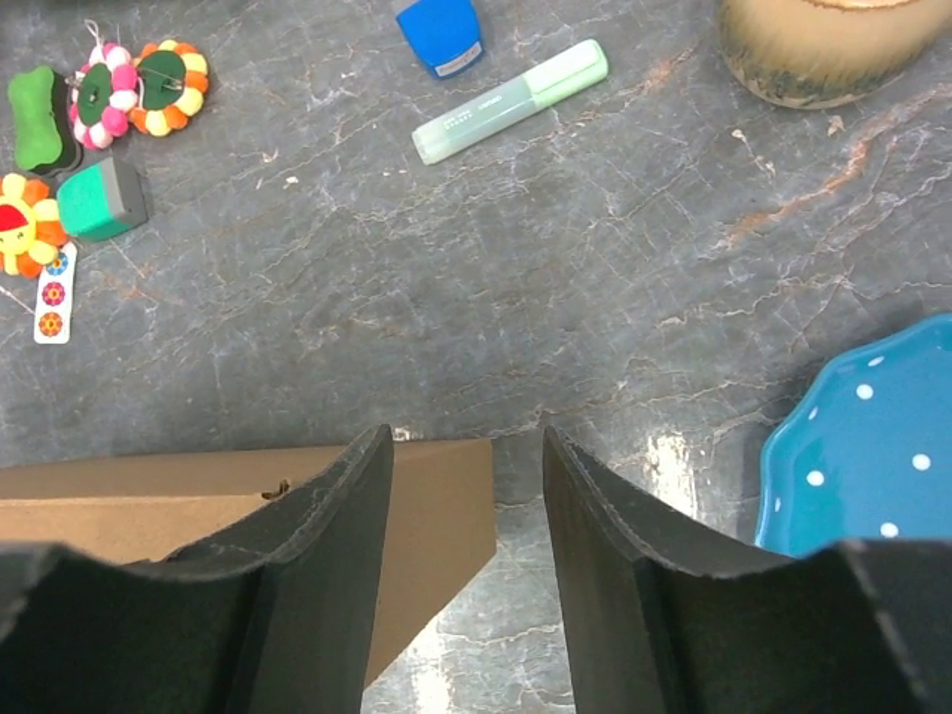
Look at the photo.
<question>Suppose the gripper picks items starting from the bottom of the frame and working up. Which of the teal block at (100, 200) or the green highlighter at (573, 70) does it pick second?</question>
<answer>The green highlighter</answer>
<question>Suppose the flower toy at (31, 231) is to be moved into the green highlighter at (573, 70)'s column of the photo. Is the needed shift toward the left?</question>
<answer>No</answer>
<question>Someone faces the lens and wants the green highlighter at (573, 70). Starting from the teal block at (100, 200), which way should they reach, their right or left?</question>
<answer>Left</answer>
<question>Would the teal block at (100, 200) be cut away before the middle if you cropped the photo bit by bit from its left side?</question>
<answer>Yes</answer>
<question>If the flower toy at (31, 231) were moved farther out on its current side of the gripper, which way would it go in the image, right or left?</question>
<answer>Left</answer>
